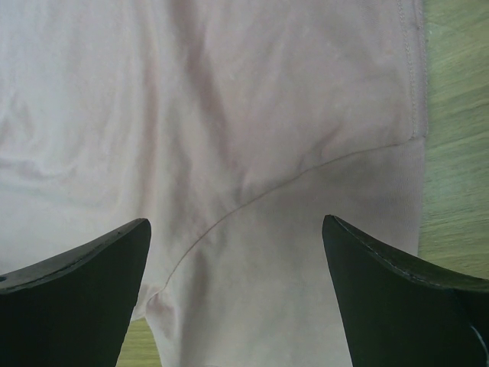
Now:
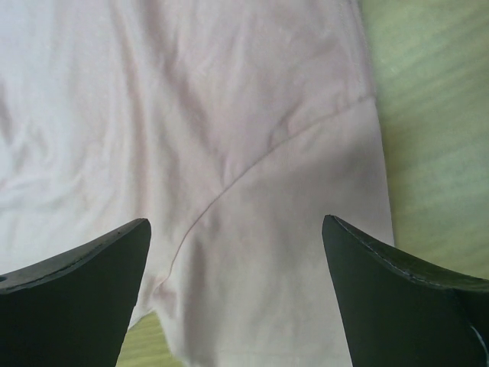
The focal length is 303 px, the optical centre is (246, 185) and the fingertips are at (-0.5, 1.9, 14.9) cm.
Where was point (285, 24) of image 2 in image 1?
[335, 38]
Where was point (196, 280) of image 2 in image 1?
[196, 296]
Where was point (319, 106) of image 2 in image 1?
[361, 138]
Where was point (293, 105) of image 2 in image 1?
[330, 130]
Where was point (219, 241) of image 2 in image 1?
[225, 258]
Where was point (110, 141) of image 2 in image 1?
[112, 133]
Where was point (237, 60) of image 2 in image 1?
[273, 68]
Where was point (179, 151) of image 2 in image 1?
[193, 158]
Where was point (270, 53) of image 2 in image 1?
[313, 68]
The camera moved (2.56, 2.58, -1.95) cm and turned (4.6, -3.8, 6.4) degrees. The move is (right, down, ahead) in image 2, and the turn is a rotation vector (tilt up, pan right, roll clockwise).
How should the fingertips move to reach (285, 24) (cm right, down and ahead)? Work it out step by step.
Same point in image 1: (335, 38)
Lens distortion: small
Corrected for the turn = (335, 38) rotated by (-4.6, 3.8, -6.4) degrees = (338, 55)
Shift in x = 338 - 285 = 53 px
Pixels from centre = 338 - 246 = 92 px
Depth = (focal length * move right - pixels from centre * move ahead) / shift = (303 * 2.56 - 92 * (-1.95)) / 53 = (775.68 - (-179.4)) / 53 = 955.08 / 53 = 18.0 cm
Right of the camera ≈ 2.4 cm
Down from the camera ≈ -9.7 cm
From the fingertips = (right, down, depth) - fingertips = (2.4, -9.7, 18.0) - (-0.5, 1.9, 14.9) = (2.9, -11.6, 3.1) cm
Between the fingers? no
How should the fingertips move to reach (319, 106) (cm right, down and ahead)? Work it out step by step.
Same point in image 1: (361, 138)
Lens distortion: small
Corrected for the turn = (361, 138) rotated by (-4.6, 3.8, -6.4) degrees = (378, 148)
Shift in x = 378 - 319 = 59 px
Pixels from centre = 378 - 246 = 132 px
Depth = (focal length * move right - pixels from centre * move ahead) / shift = (303 * 2.56 - 132 * (-1.95)) / 59 = (775.68 - (-257.4)) / 59 = 1033.08 / 59 = 17.5 cm
Right of the camera = (x - centre x) * depth / focal length = (319 - 246) * 17.5 / 303 = 4.2 cm
Down from the camera = (y - centre y) * depth / focal length = (106 - 185) * 17.5 / 303 = -4.6 cm
From the fingertips = (right, down, depth) - fingertips = (4.2, -4.6, 17.5) - (-0.5, 1.9, 14.9) = (4.7, -6.5, 2.6) cm
Between the fingers? no
